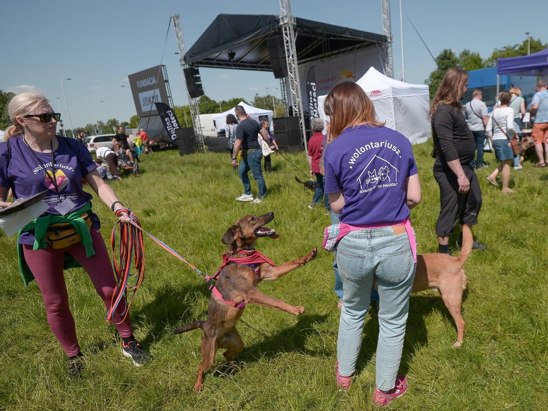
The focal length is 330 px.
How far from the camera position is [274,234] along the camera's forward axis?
2867 mm

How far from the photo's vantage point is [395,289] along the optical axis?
190cm

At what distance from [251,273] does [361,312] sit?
3.22ft

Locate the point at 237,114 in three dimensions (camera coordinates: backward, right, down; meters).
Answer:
(-7.49, -0.84, -2.10)

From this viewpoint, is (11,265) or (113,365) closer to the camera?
(113,365)

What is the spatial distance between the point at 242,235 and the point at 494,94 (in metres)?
30.7

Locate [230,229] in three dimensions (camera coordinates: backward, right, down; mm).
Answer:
(-2928, -389, 209)

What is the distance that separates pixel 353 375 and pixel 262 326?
1004 mm

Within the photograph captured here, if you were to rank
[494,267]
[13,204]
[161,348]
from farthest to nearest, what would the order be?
[494,267] > [161,348] > [13,204]

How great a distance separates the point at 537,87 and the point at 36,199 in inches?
426

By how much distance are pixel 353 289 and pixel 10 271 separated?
16.8 feet

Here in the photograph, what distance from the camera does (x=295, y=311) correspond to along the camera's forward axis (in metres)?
2.34

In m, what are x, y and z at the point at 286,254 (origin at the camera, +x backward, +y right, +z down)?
(-4.43, 0.17, 0.66)

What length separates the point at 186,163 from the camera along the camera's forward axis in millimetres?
13844

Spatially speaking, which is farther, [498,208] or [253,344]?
[498,208]

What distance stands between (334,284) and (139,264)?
205 cm

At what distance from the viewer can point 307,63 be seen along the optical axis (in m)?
24.3

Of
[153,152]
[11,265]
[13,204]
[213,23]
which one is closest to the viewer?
[13,204]

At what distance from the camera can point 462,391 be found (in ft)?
7.37

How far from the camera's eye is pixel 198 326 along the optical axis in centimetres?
268

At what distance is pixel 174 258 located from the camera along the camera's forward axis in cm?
463

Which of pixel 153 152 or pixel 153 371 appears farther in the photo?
pixel 153 152

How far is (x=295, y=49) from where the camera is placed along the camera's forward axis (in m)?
13.4
